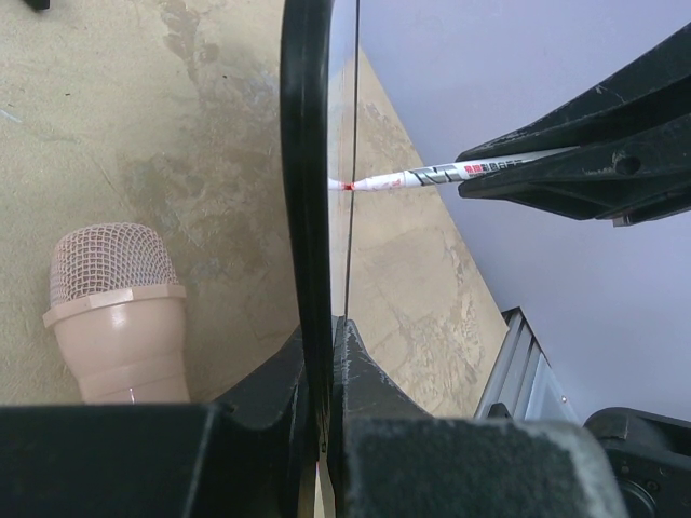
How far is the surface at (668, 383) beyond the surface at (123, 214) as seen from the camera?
~316 millimeters
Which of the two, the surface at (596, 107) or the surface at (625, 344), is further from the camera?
the surface at (625, 344)
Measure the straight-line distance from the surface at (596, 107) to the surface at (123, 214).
~232 millimeters
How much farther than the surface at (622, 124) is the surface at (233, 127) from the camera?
~93 millimeters
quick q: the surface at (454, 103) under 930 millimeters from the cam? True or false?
true
